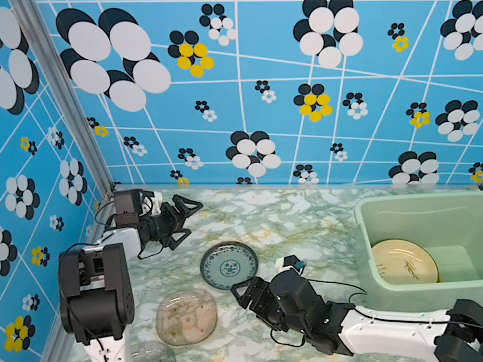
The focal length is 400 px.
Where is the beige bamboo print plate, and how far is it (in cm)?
(398, 260), 101.3 cm
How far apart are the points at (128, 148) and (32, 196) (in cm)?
32.8
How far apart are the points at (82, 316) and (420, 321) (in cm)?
47.9
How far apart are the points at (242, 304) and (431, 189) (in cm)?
76.9
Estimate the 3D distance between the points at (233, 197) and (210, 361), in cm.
50.2
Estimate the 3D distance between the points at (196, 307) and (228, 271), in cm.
12.4
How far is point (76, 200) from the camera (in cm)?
109.9
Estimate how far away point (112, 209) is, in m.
1.205
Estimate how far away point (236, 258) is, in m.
1.057
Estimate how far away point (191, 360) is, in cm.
89.3
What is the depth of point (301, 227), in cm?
113.3
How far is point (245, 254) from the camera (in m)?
1.064
